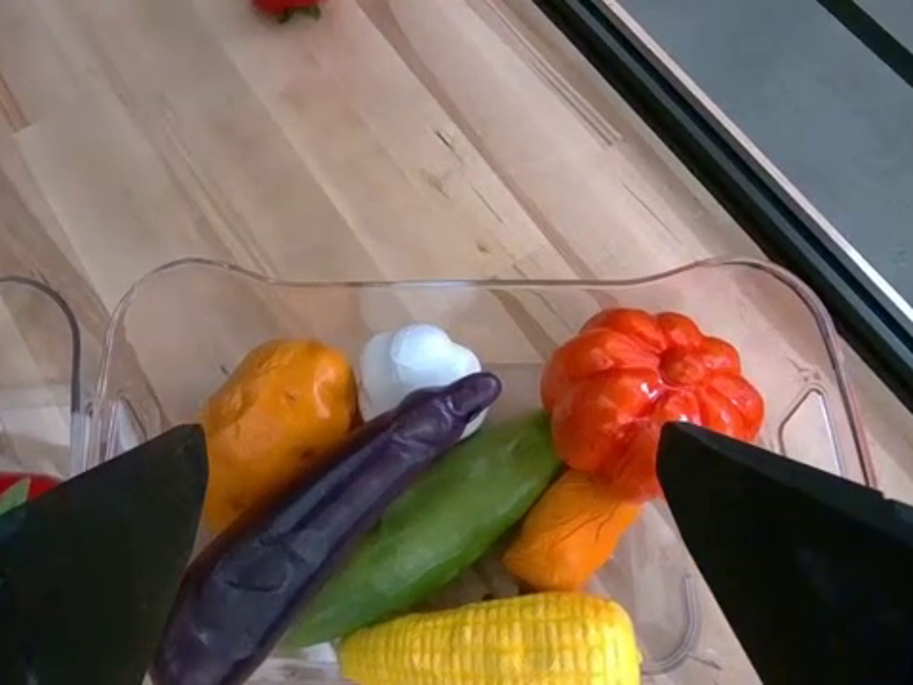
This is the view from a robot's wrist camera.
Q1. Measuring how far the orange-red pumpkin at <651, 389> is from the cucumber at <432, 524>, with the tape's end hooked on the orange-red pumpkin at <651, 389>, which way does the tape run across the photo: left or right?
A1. Left

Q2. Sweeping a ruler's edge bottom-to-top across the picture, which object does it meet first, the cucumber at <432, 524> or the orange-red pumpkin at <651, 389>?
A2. The cucumber

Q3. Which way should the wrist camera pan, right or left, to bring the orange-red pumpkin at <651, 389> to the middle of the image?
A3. Right

